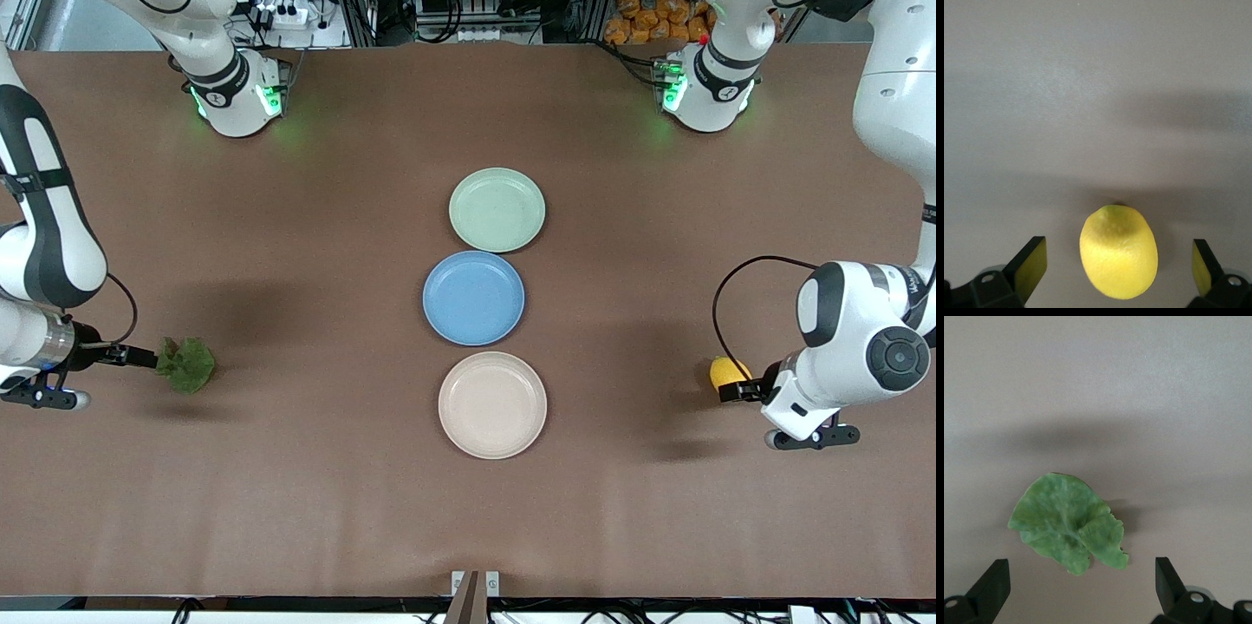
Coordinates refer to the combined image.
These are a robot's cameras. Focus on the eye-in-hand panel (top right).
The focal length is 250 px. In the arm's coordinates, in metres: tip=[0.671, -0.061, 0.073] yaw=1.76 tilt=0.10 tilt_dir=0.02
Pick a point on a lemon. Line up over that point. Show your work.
Lemon: at (1119, 252)
Where the gripper would land: (1122, 233)
Error right in the picture ≈ -0.001 m
Error up in the picture ≈ -0.012 m
Picture right, in the arm's axes = (cos(yaw), sin(yaw)) = (cos(1.76), sin(1.76)) = (-0.188, 0.982)
Picture up, in the arm's axes = (-sin(yaw), cos(yaw)) = (-0.982, -0.188)
Move = error right × picture right + error up × picture up = -0.001 × (-0.188, 0.982) + (-0.012) × (-0.982, -0.188) = (0.012, 0.001) m
Goal = tip + move = (0.671, -0.061) + (0.012, 0.001) = (0.683, -0.060) m
Distance to move = √(0.012² + 0.001²) = 0.012 m
Lined up already (within 0.02 m)? 0.012 < 0.02, so yes
